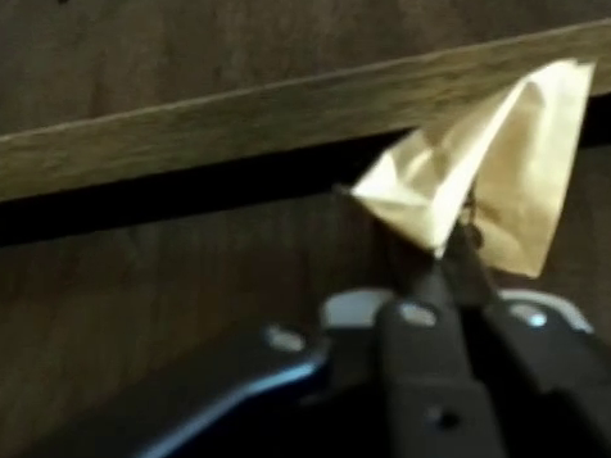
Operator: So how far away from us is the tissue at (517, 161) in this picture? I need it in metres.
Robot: 0.154 m
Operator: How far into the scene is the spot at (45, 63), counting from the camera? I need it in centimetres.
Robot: 20.5 cm
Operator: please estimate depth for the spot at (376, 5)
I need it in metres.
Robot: 0.193 m
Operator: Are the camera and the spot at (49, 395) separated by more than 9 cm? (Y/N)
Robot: Y
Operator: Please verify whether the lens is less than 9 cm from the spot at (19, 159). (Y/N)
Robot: N
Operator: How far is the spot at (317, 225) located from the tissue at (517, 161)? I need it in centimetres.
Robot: 5.5 cm
